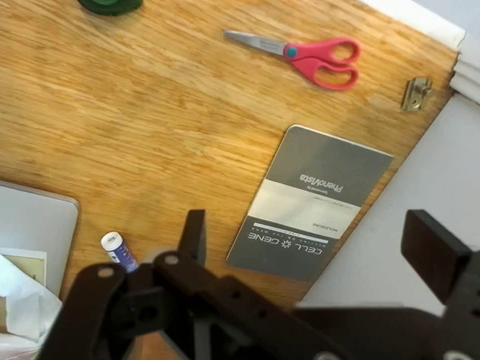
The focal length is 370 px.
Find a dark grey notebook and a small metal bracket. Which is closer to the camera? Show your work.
Dark grey notebook: at (326, 170), depth ≈ 41.8 cm
Small metal bracket: at (419, 93), depth ≈ 37.3 cm
Comparison: 37.3 < 41.8
Answer: small metal bracket
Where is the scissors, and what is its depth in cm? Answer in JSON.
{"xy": [310, 56], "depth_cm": 33.7}
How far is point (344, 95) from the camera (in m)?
0.369
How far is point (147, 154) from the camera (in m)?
0.382
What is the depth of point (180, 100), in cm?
35.4
